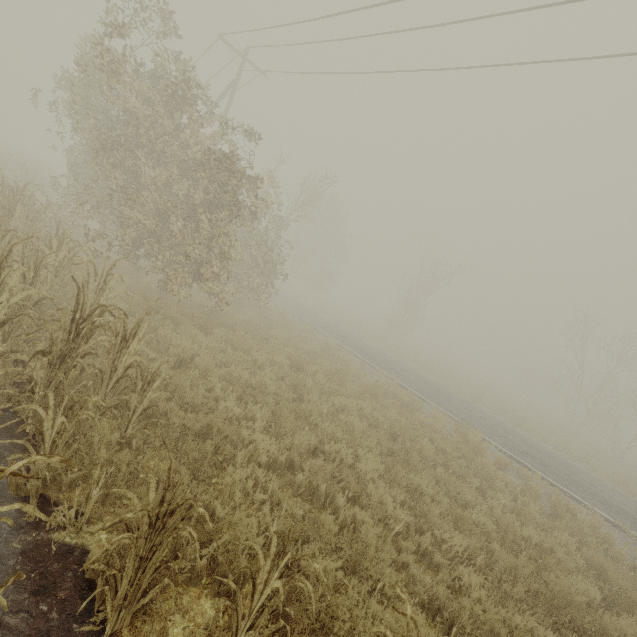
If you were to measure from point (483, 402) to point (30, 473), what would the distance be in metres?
24.5

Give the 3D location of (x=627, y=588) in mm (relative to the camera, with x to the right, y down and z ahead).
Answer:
(5644, 4935, 5816)

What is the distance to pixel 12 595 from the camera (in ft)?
7.86

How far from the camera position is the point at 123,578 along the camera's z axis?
7.39 feet

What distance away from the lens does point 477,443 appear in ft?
31.2

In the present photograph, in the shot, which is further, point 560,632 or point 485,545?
point 485,545

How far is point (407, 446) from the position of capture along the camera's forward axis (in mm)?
7461

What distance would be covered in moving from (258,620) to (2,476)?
2233 millimetres

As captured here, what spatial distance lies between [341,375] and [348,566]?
23.3 ft

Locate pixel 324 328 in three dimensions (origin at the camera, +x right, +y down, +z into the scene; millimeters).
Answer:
(418, 676, 20594)

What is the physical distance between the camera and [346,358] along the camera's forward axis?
1451 cm

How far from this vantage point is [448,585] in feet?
14.0

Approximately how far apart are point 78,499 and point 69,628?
38.6 inches

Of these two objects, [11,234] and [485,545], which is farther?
[11,234]

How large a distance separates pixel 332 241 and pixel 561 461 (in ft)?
113

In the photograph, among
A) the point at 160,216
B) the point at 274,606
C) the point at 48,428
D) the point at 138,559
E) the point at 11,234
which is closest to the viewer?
the point at 138,559

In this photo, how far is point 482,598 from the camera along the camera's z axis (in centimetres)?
398

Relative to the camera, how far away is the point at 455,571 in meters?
4.37

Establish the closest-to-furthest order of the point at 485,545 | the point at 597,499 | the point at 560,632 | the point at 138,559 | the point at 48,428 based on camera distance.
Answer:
the point at 138,559 → the point at 48,428 → the point at 560,632 → the point at 485,545 → the point at 597,499

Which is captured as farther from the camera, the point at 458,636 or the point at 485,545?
the point at 485,545

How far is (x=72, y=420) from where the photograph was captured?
314 centimetres
